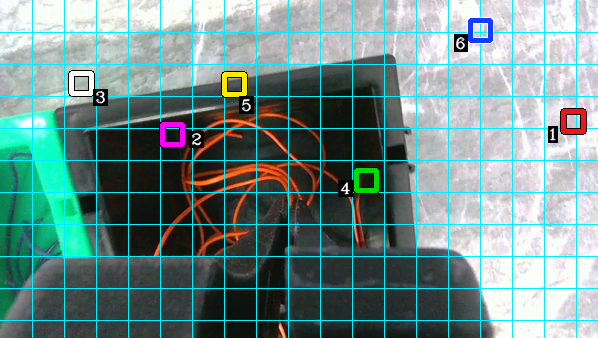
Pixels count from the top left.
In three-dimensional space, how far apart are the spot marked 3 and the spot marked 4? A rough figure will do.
Best guess: 18 centimetres.
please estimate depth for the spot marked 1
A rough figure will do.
Somewhere near 19 centimetres.
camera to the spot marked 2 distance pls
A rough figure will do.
I'd estimate 18 centimetres.
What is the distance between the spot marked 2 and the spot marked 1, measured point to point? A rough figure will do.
25 centimetres
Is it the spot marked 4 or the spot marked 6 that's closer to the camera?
The spot marked 4, I think.
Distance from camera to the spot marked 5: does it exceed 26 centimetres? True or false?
False.
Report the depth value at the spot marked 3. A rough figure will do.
The camera is 18 centimetres from the spot marked 3.
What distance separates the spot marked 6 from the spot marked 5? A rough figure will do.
16 centimetres or so.
